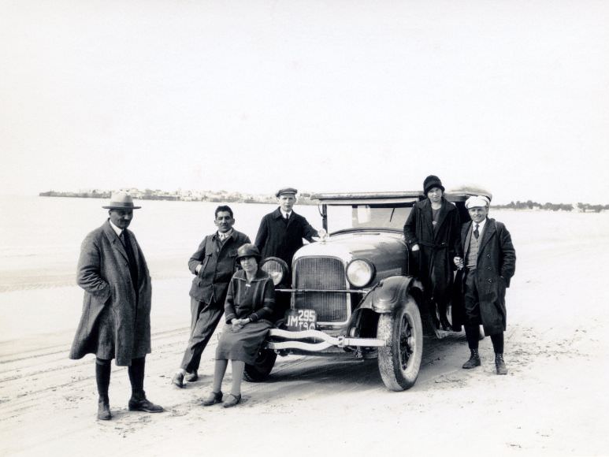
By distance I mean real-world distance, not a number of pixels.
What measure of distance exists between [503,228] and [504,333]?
2.74 m

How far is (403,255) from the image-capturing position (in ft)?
22.4

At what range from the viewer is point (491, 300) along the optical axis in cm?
615

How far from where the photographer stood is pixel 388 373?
216 inches

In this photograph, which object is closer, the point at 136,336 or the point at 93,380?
the point at 136,336

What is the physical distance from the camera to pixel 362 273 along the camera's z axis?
5.89 meters

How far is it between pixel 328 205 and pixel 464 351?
262 cm

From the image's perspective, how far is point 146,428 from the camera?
460 cm

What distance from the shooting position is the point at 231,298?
570 centimetres

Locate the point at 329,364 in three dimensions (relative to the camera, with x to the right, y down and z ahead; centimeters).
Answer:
(30, 163, 693)

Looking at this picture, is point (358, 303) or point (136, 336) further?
point (358, 303)

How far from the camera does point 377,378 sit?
6.25 meters

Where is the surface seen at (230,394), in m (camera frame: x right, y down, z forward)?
(-0.68, 1.52, 5.27)

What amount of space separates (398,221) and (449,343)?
6.86ft

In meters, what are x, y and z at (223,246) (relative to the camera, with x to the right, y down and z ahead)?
(-0.87, 0.19, 6.15)

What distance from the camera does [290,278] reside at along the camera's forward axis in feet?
21.0

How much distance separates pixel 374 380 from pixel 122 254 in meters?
2.96

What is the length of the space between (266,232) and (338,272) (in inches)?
49.9

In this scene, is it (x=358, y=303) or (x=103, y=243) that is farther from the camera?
(x=358, y=303)

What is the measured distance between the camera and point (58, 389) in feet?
18.6

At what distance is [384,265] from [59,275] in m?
9.79
